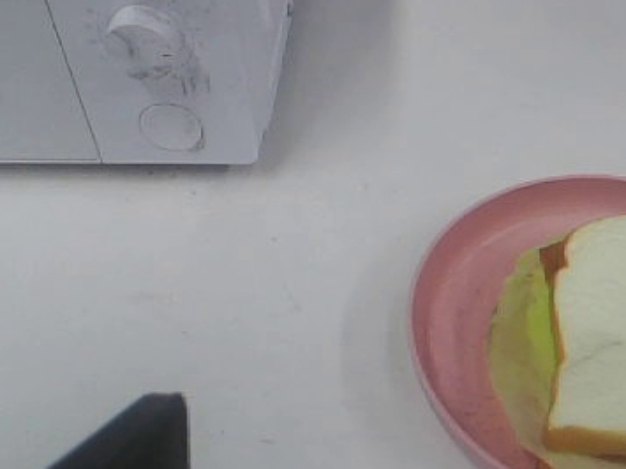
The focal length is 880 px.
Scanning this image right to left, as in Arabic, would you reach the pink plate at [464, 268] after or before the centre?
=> before
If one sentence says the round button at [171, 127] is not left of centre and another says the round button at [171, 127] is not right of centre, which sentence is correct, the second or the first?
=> the second
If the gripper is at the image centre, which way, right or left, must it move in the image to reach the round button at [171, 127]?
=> left
